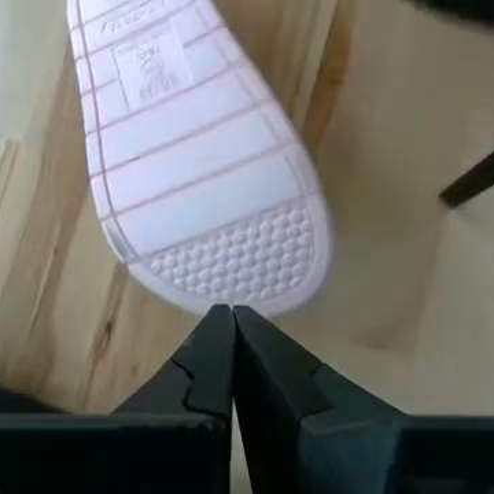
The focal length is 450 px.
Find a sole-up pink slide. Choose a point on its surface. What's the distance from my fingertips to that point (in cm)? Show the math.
Where the fingertips would meet: pixel (239, 328), depth ≈ 11.0 cm
Sole-up pink slide: pixel (212, 205), depth ≈ 20.2 cm
Forward = object depth − fingertip depth = 20.2 − 11.0 = 9.2 cm
Right of the fingertips ≈ -0.4 cm
Down from the fingertips ≈ -4.0 cm
Straight-line distance = √(forward² + right² + down²) = √(9.2² + (-0.4)² + (-4.0)²) = 10.0 cm
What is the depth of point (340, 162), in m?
0.263
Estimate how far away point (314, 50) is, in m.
0.275
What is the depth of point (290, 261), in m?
0.191
